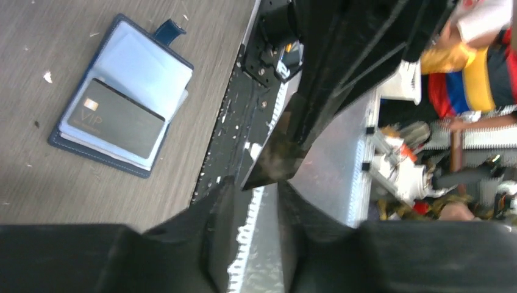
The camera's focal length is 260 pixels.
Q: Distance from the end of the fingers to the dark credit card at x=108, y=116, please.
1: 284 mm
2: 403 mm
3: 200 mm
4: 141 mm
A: 3
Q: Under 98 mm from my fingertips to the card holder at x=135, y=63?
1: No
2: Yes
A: 1
